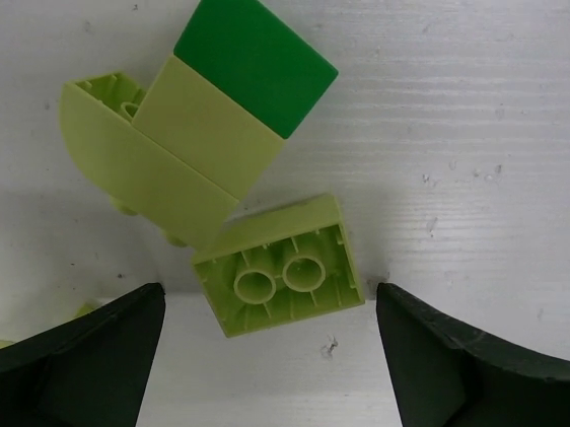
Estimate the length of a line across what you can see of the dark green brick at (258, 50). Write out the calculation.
Actual span ≈ 1.9 cm
Edges: (226, 94), (281, 21)
Span in the image = √((281 − 226)² + (94 − 21)²) = 91 px
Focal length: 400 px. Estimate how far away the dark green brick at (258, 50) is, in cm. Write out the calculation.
Distance from the camera = focal length × actual span ÷ span in the image = 400 × 1.9 ÷ 91 = 8.4 cm
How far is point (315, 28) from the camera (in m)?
0.108
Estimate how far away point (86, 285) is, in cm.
15.0
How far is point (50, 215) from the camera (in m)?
0.136
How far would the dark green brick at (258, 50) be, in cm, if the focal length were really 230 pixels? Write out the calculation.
Distance from the camera = focal length × actual span ÷ span in the image = 230 × 1.9 ÷ 91 = 4.8 cm
